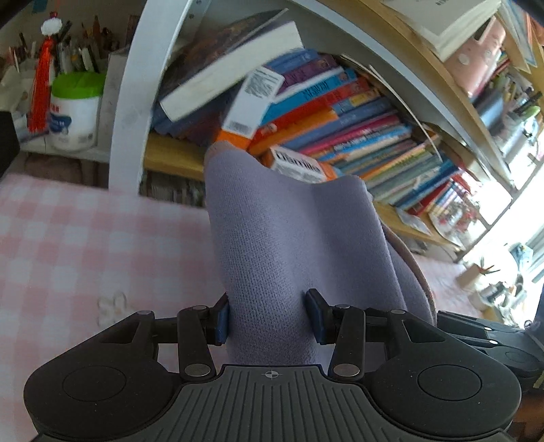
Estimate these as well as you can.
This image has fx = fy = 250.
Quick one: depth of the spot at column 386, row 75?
45.3 cm
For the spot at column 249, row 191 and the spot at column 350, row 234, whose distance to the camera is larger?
the spot at column 350, row 234
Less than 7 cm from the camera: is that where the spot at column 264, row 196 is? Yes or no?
no
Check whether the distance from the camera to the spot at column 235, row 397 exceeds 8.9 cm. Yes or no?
no
